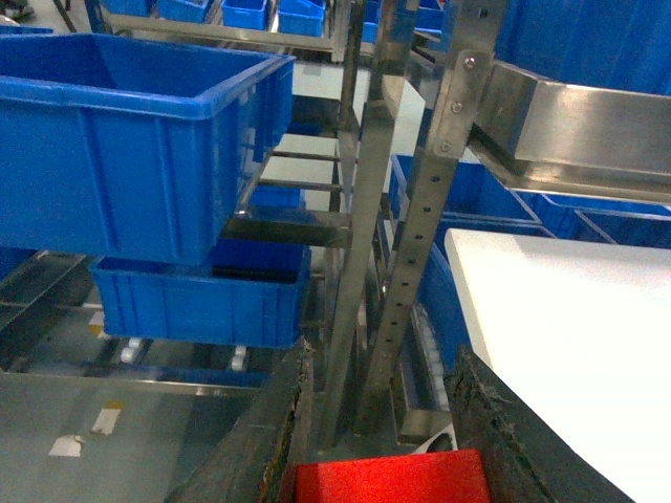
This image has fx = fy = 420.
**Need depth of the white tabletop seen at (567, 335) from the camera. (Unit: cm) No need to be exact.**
The white tabletop seen at (567, 335) sits about 39 cm away.

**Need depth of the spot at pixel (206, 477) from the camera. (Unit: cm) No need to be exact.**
The spot at pixel (206, 477) sits about 6 cm away.

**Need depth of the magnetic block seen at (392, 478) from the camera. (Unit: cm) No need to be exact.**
The magnetic block seen at (392, 478) sits about 7 cm away.

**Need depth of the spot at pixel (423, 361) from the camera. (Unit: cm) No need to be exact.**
The spot at pixel (423, 361) sits about 85 cm away.

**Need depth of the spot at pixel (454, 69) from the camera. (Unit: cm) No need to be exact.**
The spot at pixel (454, 69) sits about 48 cm away.

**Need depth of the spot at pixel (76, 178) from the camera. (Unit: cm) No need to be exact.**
The spot at pixel (76, 178) sits about 38 cm away.

